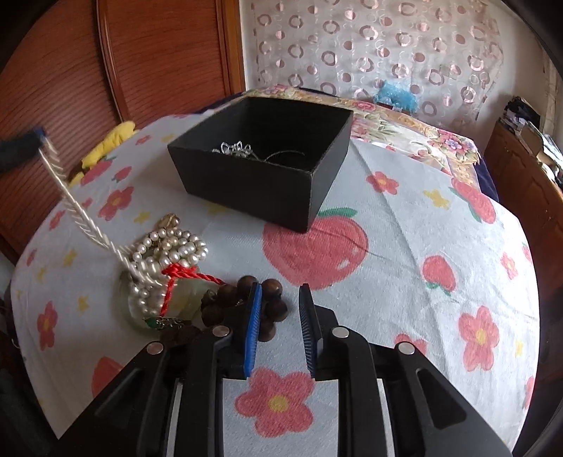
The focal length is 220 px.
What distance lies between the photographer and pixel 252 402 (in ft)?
0.31

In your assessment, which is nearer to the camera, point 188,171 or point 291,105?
point 188,171

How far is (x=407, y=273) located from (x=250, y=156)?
0.19 metres

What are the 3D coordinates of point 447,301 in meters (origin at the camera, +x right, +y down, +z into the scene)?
(0.124, 0.048, 0.121)

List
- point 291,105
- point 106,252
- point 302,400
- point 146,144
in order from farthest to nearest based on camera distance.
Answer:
1. point 146,144
2. point 291,105
3. point 106,252
4. point 302,400

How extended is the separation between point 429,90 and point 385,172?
188.6 cm

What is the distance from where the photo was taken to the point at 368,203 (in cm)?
18.1

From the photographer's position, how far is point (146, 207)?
0.19 m

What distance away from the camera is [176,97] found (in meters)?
0.81

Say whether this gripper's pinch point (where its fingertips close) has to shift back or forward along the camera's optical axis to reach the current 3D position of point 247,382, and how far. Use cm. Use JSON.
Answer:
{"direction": "back", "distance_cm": 2.7}

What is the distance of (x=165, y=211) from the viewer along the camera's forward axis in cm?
18.6

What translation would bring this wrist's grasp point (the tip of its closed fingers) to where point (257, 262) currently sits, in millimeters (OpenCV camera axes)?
(-17, -19, 21)

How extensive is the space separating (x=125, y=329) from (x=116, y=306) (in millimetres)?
23

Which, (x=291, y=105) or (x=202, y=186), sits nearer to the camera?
(x=202, y=186)

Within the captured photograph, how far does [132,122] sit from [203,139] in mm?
581

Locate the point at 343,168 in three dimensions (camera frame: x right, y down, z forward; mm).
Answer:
(66, -71, 211)

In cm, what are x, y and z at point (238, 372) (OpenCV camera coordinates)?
(-1.5, 4.7, 6.3)

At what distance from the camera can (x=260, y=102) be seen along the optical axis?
21.3 centimetres

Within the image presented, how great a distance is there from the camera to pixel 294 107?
0.664 feet

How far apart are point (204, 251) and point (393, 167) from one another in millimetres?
215

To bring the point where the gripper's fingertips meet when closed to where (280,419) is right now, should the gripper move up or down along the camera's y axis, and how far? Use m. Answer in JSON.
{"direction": "down", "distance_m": 0.064}

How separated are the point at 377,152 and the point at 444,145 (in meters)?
1.02

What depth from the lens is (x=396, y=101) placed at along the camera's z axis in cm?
136.0

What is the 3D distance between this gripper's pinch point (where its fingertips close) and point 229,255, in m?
0.05

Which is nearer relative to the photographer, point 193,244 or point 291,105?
point 193,244

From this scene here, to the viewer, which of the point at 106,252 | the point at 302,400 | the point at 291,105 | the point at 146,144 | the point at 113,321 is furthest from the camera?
the point at 146,144

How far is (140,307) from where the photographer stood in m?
0.13
